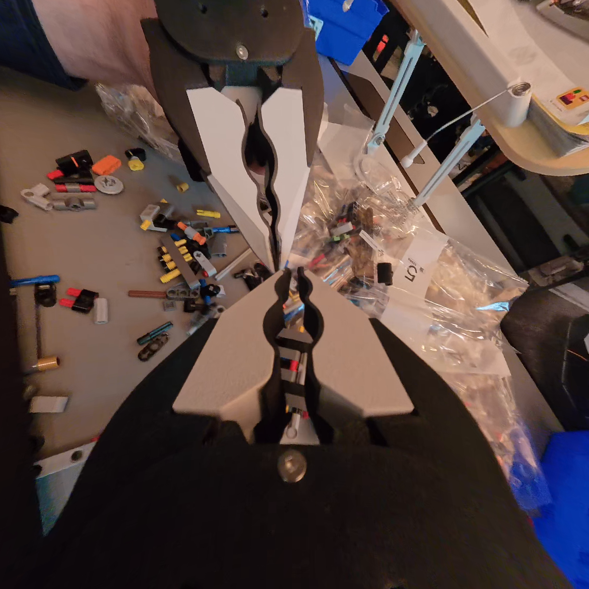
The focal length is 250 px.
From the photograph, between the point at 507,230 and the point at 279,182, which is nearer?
the point at 279,182

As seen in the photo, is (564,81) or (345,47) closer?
(564,81)

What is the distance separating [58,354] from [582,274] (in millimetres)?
526

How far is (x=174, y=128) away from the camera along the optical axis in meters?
0.125

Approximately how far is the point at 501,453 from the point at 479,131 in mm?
319

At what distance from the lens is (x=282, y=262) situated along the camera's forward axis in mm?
157

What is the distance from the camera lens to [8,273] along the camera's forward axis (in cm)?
15.5

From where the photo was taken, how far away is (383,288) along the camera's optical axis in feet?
0.805

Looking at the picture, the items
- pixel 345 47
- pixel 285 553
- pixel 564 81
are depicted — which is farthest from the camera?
pixel 345 47

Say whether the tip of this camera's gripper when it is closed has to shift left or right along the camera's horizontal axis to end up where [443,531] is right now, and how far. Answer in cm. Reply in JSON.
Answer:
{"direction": "right", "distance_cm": 2.4}

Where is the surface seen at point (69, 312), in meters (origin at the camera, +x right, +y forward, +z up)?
(-0.146, 0.161, -0.011)

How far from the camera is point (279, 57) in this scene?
0.427ft

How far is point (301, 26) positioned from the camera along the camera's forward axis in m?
0.131

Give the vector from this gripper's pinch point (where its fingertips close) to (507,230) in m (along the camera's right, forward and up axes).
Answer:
(0.896, 0.888, 0.253)

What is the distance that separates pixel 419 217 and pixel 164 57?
32.5cm

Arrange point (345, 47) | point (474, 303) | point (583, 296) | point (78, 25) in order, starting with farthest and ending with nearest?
1. point (345, 47)
2. point (583, 296)
3. point (474, 303)
4. point (78, 25)

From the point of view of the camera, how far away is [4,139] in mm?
185

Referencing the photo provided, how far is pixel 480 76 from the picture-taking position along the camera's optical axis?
218 millimetres

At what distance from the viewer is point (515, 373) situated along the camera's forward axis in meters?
0.343

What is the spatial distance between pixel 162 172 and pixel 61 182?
0.075 m

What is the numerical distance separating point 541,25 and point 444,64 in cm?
7.1

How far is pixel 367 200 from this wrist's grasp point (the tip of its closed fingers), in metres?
0.200

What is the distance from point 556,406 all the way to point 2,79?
0.705 meters

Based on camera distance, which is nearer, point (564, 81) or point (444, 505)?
point (444, 505)

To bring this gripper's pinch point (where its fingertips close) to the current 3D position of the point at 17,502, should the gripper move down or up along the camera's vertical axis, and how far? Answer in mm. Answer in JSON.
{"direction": "down", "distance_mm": 108}

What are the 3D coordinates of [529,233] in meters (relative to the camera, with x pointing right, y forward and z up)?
(0.939, 0.985, 0.242)

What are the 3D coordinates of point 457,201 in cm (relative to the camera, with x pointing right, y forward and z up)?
(33.5, 50.7, 19.2)
